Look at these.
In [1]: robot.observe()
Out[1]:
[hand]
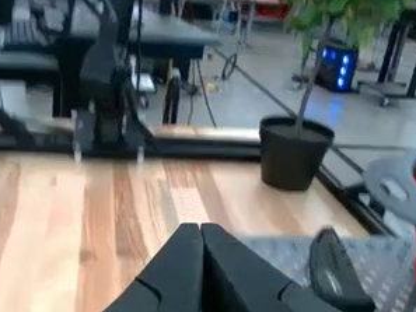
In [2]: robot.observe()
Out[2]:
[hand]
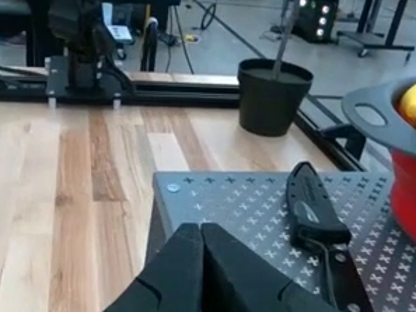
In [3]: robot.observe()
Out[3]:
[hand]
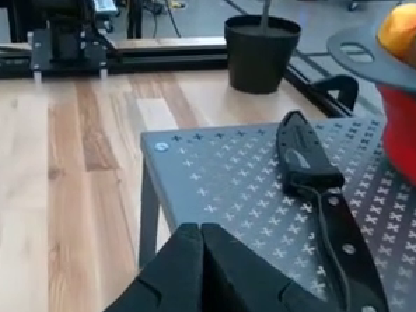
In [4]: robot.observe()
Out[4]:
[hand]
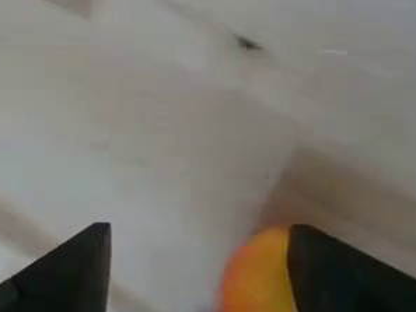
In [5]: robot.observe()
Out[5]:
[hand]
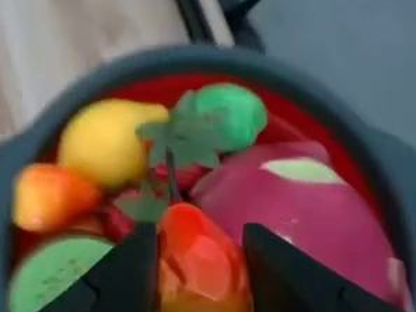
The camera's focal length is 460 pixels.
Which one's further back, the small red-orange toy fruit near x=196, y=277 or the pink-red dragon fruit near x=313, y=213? The pink-red dragon fruit.
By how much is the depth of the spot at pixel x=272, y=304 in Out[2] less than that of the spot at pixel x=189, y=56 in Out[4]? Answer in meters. 0.07 m.
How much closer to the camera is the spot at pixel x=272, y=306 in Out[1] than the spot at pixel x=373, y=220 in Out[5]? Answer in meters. 0.14 m.
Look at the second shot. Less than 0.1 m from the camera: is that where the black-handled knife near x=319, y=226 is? No.
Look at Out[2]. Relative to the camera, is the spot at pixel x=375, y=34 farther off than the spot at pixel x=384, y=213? Yes.
